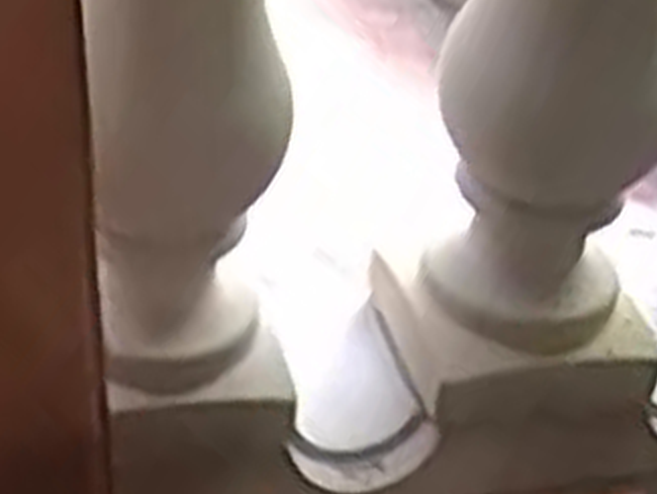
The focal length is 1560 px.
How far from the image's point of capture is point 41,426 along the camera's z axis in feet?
2.190

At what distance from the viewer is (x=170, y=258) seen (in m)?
0.750

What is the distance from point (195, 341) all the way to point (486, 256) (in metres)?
0.168

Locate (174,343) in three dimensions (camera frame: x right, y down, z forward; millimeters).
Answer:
(-75, 47, 753)

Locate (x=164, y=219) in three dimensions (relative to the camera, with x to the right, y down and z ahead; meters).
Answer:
(-0.079, -0.013, 0.745)

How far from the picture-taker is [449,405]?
32.78 inches

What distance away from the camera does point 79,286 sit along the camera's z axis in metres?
0.667

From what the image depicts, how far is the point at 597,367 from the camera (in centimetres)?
79.7

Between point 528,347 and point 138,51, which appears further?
point 528,347

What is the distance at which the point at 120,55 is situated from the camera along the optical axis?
720 millimetres

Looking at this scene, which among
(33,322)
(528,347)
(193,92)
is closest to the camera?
(33,322)

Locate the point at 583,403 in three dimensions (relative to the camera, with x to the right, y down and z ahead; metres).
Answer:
(0.132, 0.082, 0.819)

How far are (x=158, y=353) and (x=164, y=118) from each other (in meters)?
0.115

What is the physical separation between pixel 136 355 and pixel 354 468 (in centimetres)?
14.8

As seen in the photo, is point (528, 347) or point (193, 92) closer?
point (193, 92)

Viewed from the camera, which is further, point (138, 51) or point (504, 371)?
point (504, 371)

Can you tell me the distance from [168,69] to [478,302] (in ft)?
0.719

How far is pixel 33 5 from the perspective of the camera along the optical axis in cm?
60.5

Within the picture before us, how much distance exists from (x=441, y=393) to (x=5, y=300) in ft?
0.894

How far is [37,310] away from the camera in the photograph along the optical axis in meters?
0.657

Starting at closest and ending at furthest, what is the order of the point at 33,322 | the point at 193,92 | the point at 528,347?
the point at 33,322 < the point at 193,92 < the point at 528,347

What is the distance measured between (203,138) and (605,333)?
0.237 m

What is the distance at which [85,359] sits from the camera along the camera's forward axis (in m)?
0.676
